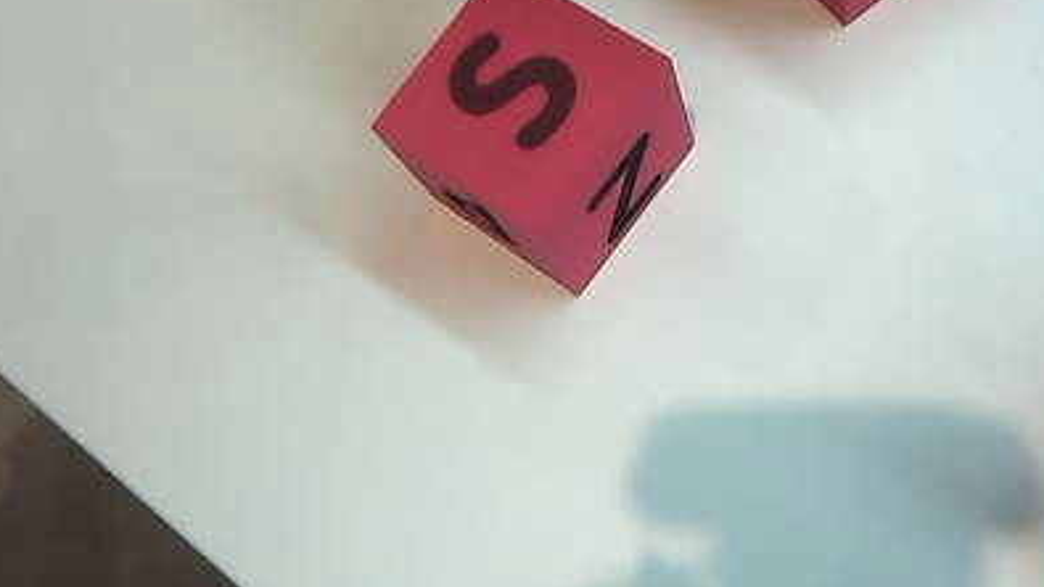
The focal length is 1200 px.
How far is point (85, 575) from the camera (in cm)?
117.5
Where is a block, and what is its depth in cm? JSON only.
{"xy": [537, 120], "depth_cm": 27.0}
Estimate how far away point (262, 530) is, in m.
0.317
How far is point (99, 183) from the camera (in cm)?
36.2
